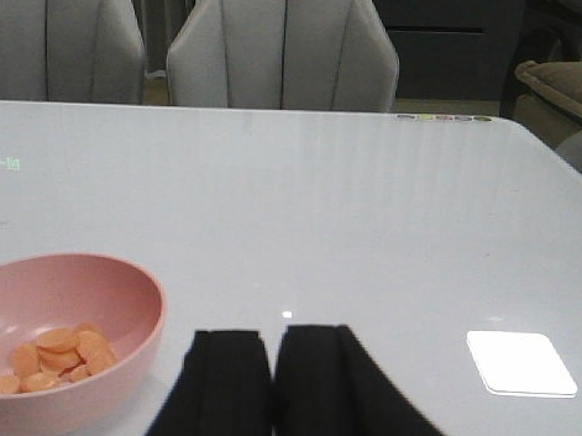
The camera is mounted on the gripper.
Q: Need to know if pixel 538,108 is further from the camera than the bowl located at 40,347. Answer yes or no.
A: yes
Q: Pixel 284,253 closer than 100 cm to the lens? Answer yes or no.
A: yes
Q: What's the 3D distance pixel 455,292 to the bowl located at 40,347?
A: 30.6 cm
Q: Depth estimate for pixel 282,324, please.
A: 43.5 cm
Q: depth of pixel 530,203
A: 65.0 cm
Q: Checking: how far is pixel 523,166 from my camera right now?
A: 74.4 cm
